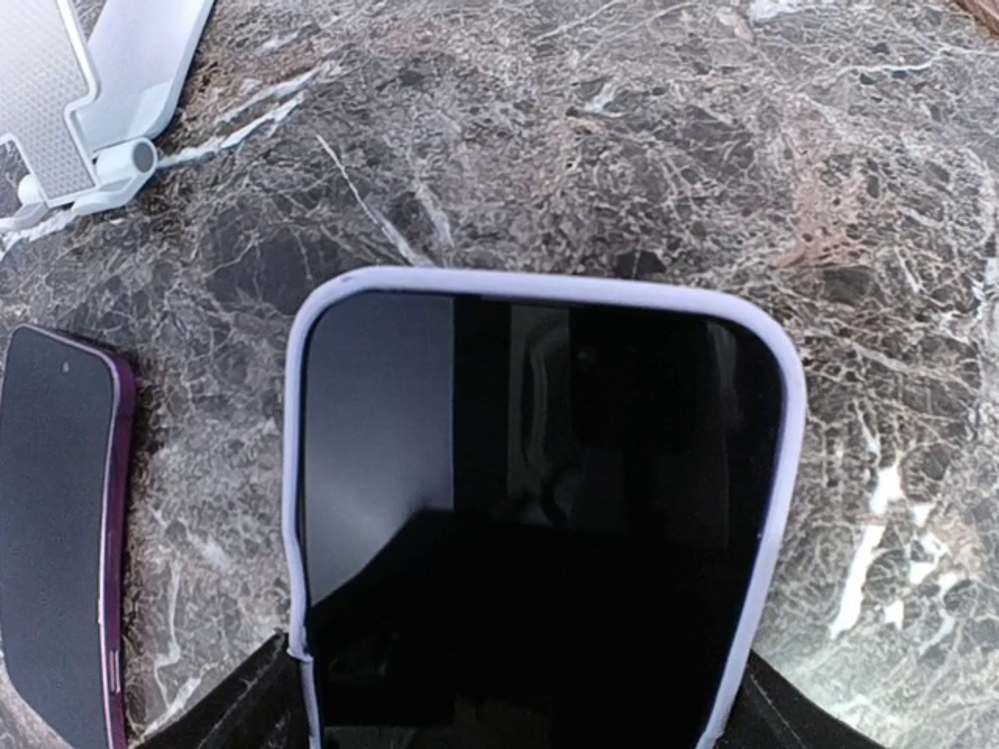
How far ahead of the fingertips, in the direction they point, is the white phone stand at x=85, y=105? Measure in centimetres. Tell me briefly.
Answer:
Around 6 centimeters forward.
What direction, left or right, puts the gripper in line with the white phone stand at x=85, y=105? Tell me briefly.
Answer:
Left for the white phone stand at x=85, y=105.
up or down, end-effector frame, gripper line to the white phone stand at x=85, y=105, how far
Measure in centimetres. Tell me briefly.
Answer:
Approximately 11 centimeters up.
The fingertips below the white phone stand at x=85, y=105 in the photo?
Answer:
Yes.
